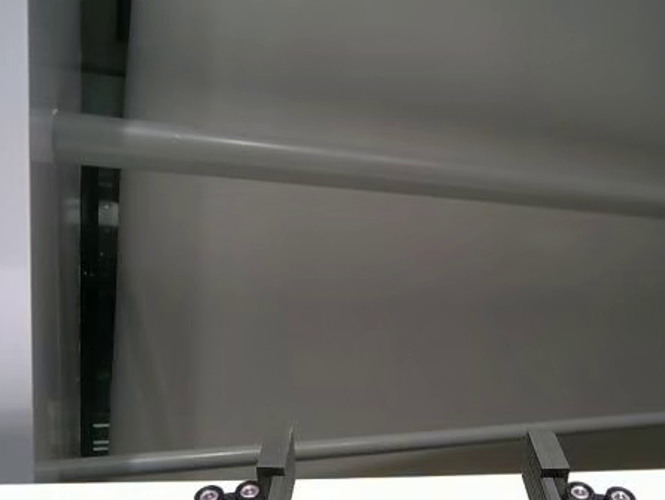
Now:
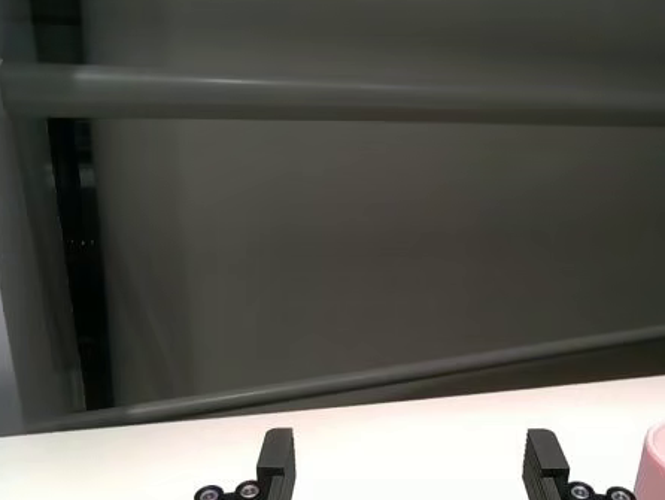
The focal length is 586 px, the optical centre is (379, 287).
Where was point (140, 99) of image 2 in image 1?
[182, 154]
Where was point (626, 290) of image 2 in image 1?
[627, 373]
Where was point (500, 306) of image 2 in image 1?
[502, 380]
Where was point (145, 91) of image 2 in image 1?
[187, 148]
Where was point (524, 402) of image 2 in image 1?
hidden
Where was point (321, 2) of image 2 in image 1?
[355, 75]
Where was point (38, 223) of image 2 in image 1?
[64, 263]
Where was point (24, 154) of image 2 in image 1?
[62, 196]
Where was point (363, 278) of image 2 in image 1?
[370, 341]
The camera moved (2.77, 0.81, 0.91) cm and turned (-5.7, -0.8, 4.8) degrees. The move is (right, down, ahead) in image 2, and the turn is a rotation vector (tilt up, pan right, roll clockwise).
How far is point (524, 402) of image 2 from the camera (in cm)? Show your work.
Match in image 1: hidden, so can't triangulate
Depth by eye ≈ 46.0 cm
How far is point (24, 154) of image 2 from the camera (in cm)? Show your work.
Match in image 1: (62, 196)
Lens distortion: small
Without the rotation = (62, 196) rotated by (5.7, 0.8, -4.8) degrees = (58, 163)
Disparity in x = 58 − 24 = 34 px
Pixels from centre = 58 − 379 = -321 px
Depth = (focal length × move right − pixels from centre × move ahead) ÷ disparity = (586 × 2.77 − (-321) × 0.91) ÷ 34 = (1623.22 − (-292.11)) ÷ 34 = 1915.33 ÷ 34 = 56.3 cm
